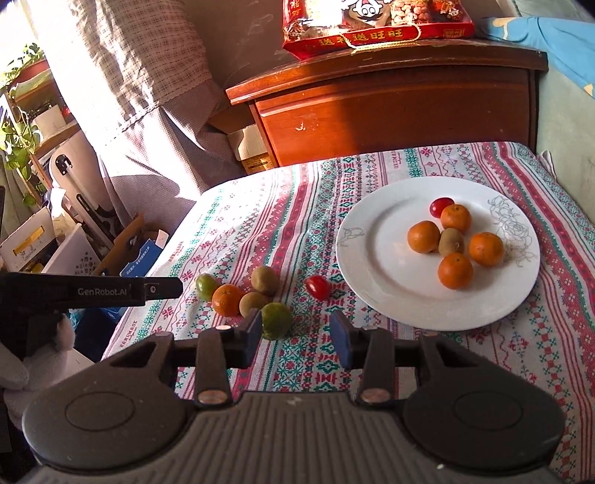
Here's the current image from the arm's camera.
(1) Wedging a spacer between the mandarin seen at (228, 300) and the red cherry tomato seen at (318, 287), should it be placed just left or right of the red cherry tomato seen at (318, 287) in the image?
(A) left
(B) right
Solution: (A) left
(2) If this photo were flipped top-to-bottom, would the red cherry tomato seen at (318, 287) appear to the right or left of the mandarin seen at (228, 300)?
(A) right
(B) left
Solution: (A) right
